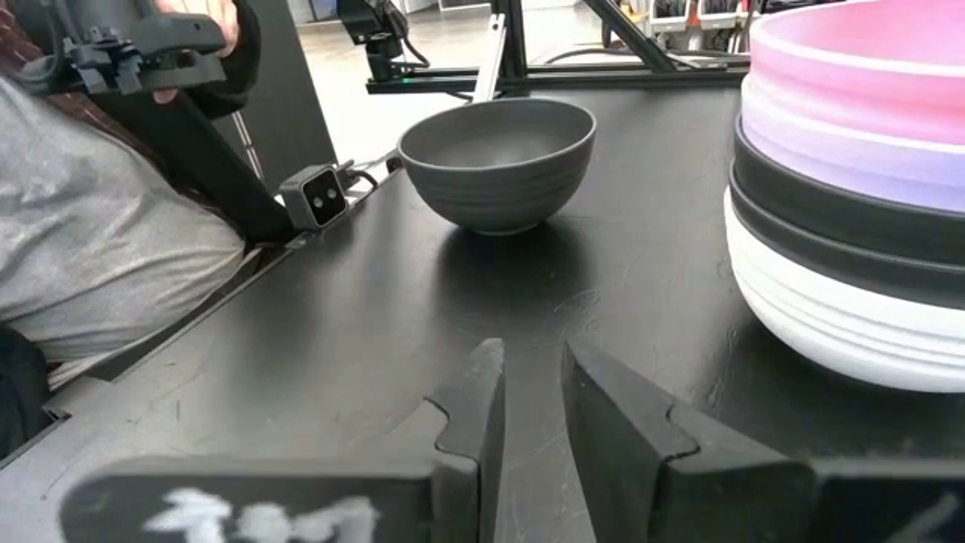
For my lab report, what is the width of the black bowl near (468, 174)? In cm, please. 12.3 cm.
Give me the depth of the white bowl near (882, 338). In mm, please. 175 mm.
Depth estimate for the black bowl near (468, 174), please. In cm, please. 31.1 cm.
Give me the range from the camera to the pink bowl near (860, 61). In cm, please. 14.8 cm.
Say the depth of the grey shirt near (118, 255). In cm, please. 45.5 cm.
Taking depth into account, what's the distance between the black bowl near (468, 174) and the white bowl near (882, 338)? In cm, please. 22.4 cm.
